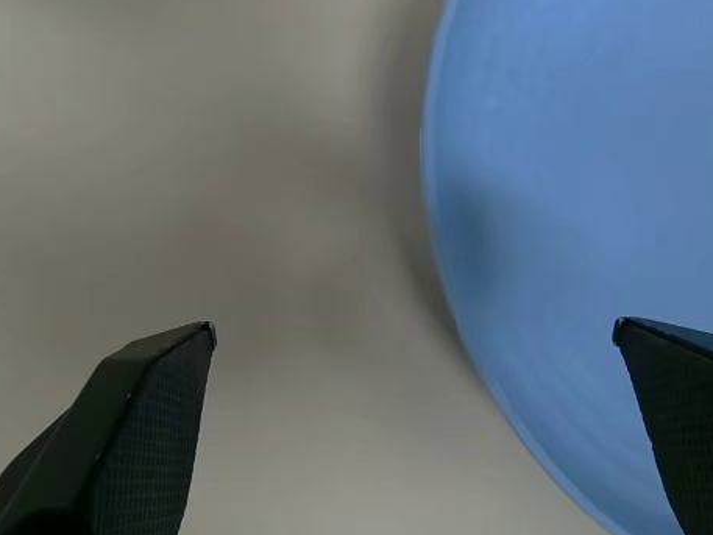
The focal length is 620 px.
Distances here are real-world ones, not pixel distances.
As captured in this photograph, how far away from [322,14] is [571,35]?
62mm

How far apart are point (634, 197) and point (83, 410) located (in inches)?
5.36

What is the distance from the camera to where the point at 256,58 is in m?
0.155

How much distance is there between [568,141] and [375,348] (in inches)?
2.76

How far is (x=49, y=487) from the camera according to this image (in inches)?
2.34

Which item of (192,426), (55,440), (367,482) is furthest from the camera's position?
(367,482)

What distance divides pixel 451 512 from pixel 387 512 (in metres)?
0.016

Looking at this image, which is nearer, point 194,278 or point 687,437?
point 687,437

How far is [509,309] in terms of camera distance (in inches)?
5.76

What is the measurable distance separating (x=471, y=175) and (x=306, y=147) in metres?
0.041

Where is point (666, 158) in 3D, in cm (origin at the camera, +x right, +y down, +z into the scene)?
(7.8, -2.7, 15.7)

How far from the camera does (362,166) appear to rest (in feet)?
0.502

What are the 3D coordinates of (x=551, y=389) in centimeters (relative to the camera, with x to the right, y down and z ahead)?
(4.6, 2.9, 14.4)

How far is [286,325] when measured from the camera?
0.149m

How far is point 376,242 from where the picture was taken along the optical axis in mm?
153

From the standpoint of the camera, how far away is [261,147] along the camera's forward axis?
152 mm

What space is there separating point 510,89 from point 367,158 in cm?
3.9

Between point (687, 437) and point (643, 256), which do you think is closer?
point (687, 437)

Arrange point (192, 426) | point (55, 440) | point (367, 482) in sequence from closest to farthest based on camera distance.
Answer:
1. point (55, 440)
2. point (192, 426)
3. point (367, 482)

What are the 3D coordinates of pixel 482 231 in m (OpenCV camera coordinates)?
(0.030, -0.008, 0.148)

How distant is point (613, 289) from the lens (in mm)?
151

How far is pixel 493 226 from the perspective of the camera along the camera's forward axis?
14.9 cm

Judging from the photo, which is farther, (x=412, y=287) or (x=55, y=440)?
(x=412, y=287)
